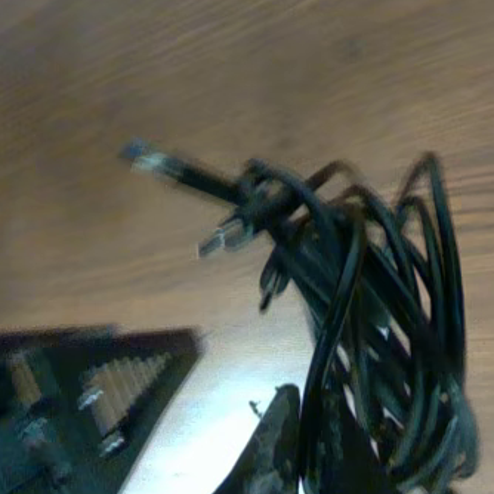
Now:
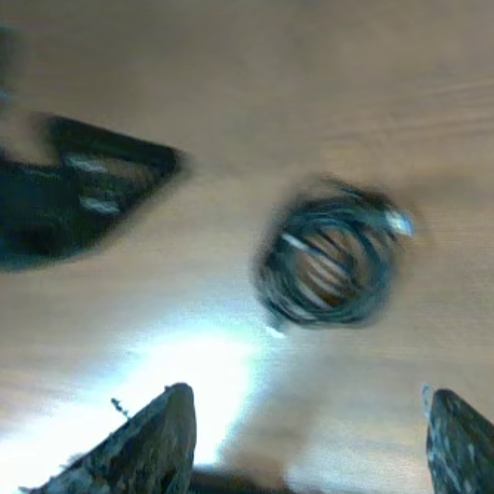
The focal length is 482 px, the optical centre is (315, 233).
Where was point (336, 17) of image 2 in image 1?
[383, 82]
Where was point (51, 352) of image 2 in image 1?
hidden
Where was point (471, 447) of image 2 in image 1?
on the gripper
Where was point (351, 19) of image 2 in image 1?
[403, 85]
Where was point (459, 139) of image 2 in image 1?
out of view
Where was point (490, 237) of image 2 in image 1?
out of view
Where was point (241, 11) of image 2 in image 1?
[260, 81]
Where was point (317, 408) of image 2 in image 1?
out of view
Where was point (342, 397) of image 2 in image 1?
out of view
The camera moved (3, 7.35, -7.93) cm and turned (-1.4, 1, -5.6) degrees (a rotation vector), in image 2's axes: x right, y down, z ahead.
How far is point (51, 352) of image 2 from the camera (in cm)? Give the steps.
Same point in image 1: hidden, so can't triangulate
Estimated depth ~ 59.5 cm
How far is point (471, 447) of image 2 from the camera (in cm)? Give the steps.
Same point in image 1: it moves with the camera, so can't triangulate
Estimated depth ~ 6.9 cm
